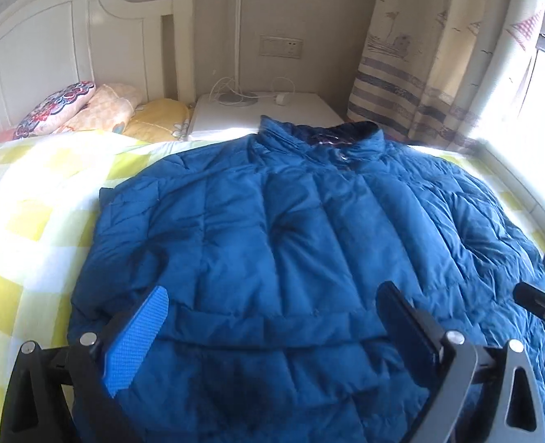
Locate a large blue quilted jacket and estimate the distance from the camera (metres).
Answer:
[294, 232], 0.184 metres

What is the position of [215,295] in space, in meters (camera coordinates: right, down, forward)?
(-0.033, 0.042, 0.138)

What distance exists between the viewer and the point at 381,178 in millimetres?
234

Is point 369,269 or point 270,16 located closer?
point 369,269

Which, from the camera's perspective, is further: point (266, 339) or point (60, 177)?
point (60, 177)

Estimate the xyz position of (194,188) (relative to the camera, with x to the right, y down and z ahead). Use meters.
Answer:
(-0.069, -0.029, 0.215)

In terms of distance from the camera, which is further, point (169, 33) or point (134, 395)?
point (169, 33)

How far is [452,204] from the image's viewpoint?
0.232 metres

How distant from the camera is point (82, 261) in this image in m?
0.195

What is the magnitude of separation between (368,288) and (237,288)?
84 mm

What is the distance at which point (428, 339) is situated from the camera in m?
0.066

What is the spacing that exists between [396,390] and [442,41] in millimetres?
776

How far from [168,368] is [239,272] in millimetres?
73

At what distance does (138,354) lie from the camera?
77 mm

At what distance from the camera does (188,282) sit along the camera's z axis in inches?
5.66

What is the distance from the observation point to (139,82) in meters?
0.802

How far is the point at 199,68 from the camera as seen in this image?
84.7cm

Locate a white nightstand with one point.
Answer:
[265, 113]

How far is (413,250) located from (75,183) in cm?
39.1
